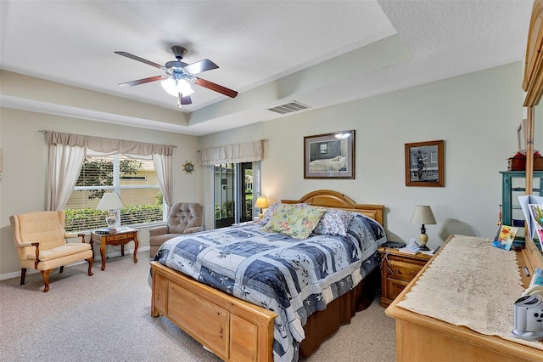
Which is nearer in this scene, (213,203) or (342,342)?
(342,342)

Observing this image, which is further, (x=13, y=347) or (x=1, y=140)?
(x=1, y=140)

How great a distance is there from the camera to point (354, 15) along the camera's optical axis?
6.89ft

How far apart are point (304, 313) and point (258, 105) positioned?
2780 mm

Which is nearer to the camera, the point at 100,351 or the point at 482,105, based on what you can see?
the point at 100,351

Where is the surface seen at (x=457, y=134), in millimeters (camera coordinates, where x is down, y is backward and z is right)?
(-495, -2758, 1994)

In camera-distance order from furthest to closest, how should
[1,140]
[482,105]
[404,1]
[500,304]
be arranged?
1. [1,140]
2. [482,105]
3. [404,1]
4. [500,304]

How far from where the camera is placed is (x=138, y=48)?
2.62 m

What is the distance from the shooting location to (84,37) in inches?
95.1

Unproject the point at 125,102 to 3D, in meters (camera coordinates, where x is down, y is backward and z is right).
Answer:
(-1.28, -4.20, -2.37)

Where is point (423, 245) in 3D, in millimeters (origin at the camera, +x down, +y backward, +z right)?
(677, -2723, 1610)

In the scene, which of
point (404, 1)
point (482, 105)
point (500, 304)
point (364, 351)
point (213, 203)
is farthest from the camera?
point (213, 203)

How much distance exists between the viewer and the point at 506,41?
2.07 meters

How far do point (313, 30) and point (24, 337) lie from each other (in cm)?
378

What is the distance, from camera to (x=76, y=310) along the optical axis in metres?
2.80

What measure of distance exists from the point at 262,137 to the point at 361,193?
212 cm

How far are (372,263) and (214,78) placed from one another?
3.00 metres

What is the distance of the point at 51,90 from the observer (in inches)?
137

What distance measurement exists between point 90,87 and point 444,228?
16.2 feet

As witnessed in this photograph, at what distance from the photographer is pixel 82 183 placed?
4559 mm

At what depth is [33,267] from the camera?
3355mm

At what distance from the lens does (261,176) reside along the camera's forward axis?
187 inches

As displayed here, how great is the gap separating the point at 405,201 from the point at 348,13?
2.16 m
